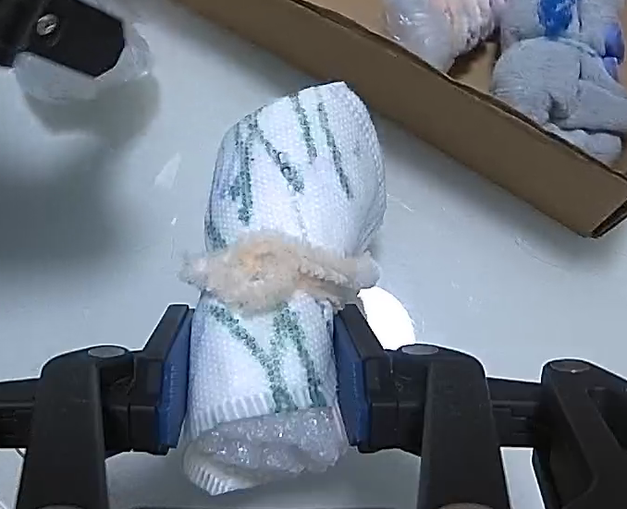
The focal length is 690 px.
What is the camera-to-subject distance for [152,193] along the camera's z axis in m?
0.199

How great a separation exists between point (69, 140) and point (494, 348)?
141 millimetres

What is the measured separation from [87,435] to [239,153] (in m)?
0.069

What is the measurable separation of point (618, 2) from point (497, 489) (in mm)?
160

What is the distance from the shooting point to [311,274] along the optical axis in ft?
0.386

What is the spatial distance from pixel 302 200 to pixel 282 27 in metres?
0.084

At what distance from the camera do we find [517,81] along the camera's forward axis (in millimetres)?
170

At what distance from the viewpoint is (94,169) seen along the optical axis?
20.2 centimetres

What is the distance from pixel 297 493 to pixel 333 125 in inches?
3.72

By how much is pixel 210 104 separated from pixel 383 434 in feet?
0.451

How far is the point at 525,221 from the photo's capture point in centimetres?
18.6

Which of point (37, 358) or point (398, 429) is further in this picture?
point (37, 358)

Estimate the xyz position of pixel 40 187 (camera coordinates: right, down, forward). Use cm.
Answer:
(-8.5, -2.0, 20.1)

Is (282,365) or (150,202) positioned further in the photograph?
(150,202)

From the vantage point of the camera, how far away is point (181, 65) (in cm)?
21.0

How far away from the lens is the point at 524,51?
0.172m

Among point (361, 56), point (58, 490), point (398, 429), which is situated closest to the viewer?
point (58, 490)

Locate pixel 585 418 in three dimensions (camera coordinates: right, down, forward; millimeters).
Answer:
(33, 21, 78)

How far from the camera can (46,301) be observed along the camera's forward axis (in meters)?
0.191

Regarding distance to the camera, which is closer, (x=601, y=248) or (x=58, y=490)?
(x=58, y=490)

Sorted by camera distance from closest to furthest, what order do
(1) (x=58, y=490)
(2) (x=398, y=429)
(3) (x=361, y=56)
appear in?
(1) (x=58, y=490) < (2) (x=398, y=429) < (3) (x=361, y=56)

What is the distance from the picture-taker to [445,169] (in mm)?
191

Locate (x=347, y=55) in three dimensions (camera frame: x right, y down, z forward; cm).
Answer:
(0.9, -5.3, 17.8)
